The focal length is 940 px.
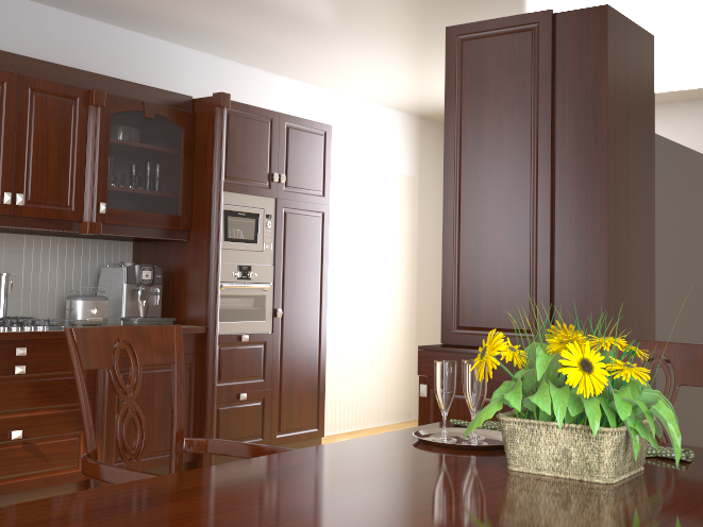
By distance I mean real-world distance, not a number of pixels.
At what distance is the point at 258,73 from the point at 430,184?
7.33 feet

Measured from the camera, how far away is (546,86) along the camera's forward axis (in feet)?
12.6

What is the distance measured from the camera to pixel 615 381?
4.91 ft

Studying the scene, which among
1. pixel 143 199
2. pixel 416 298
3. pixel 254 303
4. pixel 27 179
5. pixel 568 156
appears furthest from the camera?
pixel 416 298

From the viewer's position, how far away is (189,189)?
16.2ft

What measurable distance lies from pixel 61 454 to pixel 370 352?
3.29 metres

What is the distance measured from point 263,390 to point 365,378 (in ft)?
6.27

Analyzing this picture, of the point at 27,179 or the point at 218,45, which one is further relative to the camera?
the point at 218,45

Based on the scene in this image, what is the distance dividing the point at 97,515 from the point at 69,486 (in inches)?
130

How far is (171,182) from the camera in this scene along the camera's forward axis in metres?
4.83

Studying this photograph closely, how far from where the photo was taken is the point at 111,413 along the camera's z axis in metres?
4.38

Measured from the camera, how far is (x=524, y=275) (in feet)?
12.8

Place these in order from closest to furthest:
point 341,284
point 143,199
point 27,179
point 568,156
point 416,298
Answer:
point 568,156 → point 27,179 → point 143,199 → point 341,284 → point 416,298

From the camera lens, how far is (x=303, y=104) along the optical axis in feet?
21.2

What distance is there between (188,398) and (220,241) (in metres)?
0.82

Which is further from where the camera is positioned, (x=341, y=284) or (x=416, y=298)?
(x=416, y=298)

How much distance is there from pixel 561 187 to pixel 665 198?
28.9 inches

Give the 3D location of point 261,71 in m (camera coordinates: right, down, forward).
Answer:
(-0.59, -1.26, 6.09)

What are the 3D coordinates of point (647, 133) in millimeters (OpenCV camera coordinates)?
(1280, -566, 4096)

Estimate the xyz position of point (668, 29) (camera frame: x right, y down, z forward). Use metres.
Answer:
(1.68, -1.24, 4.99)

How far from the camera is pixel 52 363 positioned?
411cm

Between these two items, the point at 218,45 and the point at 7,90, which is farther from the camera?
the point at 218,45

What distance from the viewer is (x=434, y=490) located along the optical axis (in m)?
1.35
